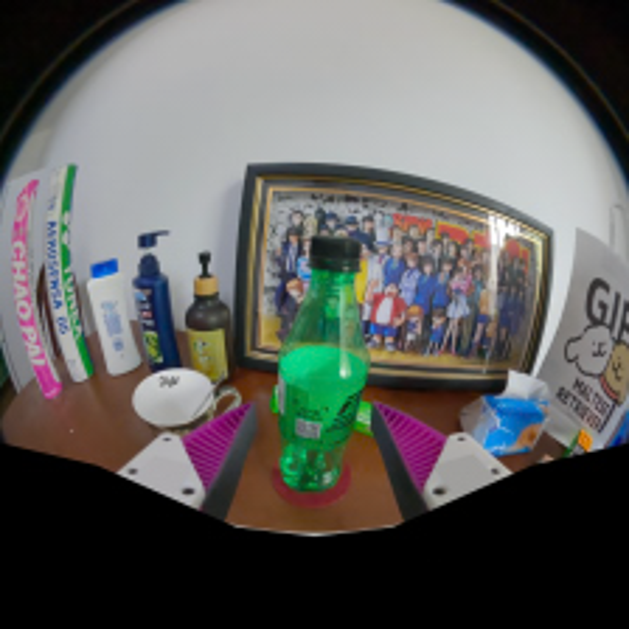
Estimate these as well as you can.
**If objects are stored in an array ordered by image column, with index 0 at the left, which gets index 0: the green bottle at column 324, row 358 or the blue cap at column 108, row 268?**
The blue cap

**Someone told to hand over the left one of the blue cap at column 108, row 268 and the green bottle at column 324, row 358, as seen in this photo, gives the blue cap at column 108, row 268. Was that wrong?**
No

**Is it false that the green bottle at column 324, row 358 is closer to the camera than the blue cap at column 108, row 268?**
No

